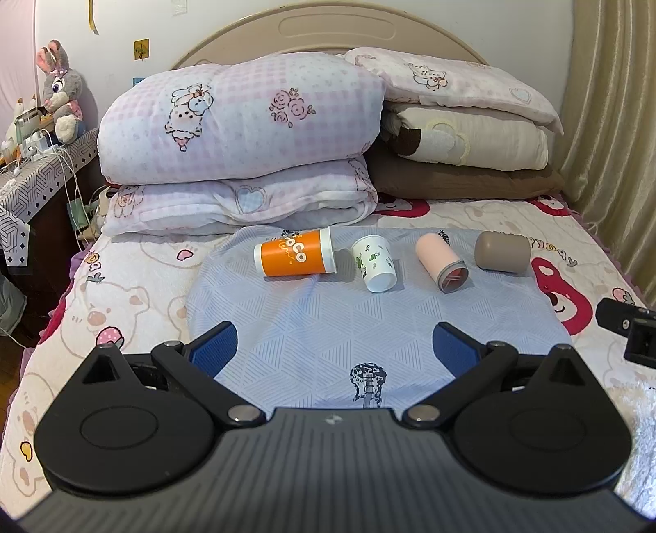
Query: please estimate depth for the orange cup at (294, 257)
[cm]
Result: Somewhere near 50.5 cm.
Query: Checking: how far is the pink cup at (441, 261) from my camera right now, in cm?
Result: Looks like 50.2 cm.
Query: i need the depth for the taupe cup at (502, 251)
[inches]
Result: 20.4 in.
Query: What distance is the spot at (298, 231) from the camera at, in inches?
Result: The camera is 24.7 in from the spot at (298, 231).
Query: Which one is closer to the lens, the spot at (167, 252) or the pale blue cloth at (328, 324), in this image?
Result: The pale blue cloth at (328, 324), I think.
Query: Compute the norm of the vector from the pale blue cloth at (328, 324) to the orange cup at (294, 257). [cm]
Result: About 12.4 cm.
